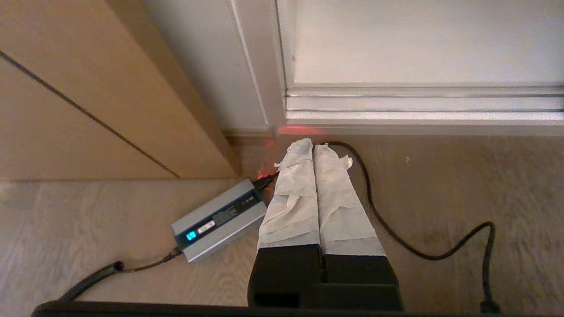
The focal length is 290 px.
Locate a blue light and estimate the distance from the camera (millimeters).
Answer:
(191, 235), 665 millimeters

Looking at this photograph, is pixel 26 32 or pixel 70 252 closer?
pixel 26 32

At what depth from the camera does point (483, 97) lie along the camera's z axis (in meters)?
0.72

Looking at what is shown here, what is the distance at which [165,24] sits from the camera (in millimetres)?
418

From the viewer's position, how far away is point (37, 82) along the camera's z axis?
37.3 centimetres

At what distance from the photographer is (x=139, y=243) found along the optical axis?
28.54 inches

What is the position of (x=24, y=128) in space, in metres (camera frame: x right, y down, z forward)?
(-0.446, -0.056, 0.495)

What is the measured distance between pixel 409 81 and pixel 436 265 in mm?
455

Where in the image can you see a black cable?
[396,237]

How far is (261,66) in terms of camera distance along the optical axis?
524 millimetres

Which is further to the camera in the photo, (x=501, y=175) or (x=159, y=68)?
(x=501, y=175)

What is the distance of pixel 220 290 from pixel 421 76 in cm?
73.1

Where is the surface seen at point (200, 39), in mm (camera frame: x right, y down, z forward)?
(-128, -191, 449)

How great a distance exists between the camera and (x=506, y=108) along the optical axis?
0.70 meters

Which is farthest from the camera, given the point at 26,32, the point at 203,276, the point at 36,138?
the point at 203,276

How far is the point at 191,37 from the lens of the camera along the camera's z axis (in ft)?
1.46

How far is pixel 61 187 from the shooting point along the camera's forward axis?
2.621 feet

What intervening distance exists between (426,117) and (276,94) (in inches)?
15.12

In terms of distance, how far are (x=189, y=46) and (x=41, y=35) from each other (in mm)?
200
